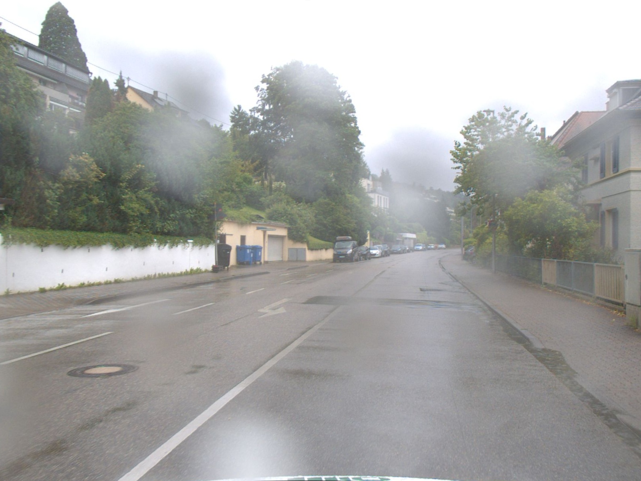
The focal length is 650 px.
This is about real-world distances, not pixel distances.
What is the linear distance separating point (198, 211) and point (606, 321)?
2343cm

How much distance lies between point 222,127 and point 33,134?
1159 inches

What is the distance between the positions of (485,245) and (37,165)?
3024cm

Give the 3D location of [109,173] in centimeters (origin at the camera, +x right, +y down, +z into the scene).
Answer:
(-782, -238, 2379)

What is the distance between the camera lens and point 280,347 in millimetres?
9413

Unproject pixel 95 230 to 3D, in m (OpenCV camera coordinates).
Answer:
(-8.12, -0.35, 23.17)

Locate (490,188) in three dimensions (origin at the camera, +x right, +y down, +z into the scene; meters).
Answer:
(7.98, -2.33, 30.44)

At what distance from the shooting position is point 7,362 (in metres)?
17.8

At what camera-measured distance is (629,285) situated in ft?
40.1

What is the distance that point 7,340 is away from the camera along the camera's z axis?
17737 mm

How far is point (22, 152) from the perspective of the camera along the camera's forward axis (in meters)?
18.4

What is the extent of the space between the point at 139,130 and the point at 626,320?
2803 cm

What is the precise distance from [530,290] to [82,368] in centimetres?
1669

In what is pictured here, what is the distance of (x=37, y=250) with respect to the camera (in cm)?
1920

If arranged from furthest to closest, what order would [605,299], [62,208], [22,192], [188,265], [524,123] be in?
[188,265], [524,123], [62,208], [22,192], [605,299]

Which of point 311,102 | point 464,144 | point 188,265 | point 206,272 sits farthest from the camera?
point 311,102

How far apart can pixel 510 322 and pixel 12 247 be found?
1348cm

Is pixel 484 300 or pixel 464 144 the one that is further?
pixel 464 144

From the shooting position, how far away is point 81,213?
22.0 m

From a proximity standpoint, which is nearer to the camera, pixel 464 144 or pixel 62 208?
pixel 62 208

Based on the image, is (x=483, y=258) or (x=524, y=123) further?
(x=483, y=258)

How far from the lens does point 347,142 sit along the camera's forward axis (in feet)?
258

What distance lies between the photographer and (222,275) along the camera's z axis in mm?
30991
